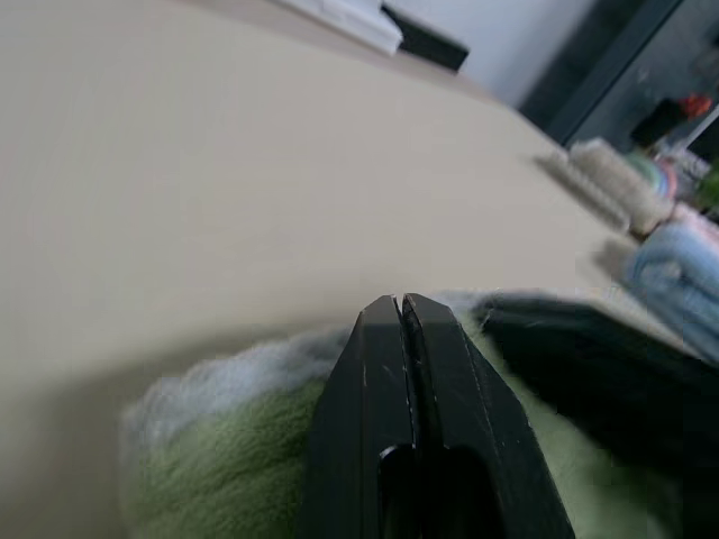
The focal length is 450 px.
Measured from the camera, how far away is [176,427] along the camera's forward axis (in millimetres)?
75

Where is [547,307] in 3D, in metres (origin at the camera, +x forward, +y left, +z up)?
(0.114, -0.048, -0.010)

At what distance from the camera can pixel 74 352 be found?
0.317 feet

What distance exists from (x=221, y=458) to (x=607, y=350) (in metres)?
0.089

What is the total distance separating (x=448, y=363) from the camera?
69 mm

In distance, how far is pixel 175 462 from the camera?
71mm

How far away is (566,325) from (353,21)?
19.63 inches

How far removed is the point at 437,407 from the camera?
62mm

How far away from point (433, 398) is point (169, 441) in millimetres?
44

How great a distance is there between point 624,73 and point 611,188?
797 mm

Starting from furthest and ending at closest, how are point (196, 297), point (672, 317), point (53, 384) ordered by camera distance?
point (672, 317)
point (196, 297)
point (53, 384)

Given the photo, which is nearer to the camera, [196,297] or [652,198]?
[196,297]

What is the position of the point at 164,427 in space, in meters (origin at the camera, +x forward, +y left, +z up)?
(0.076, 0.034, -0.027)

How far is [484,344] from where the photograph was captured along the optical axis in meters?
0.113

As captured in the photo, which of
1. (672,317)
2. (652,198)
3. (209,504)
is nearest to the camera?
(209,504)

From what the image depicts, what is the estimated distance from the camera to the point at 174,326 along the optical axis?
113mm

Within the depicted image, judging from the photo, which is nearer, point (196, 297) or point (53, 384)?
point (53, 384)

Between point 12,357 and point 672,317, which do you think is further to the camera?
point 672,317

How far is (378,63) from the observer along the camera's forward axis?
1.618 feet

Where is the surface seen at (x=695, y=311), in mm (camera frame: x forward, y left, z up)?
(306, -234, -29)

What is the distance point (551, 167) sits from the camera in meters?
0.500

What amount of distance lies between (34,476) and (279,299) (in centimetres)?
7.8

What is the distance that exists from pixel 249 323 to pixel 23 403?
0.055m
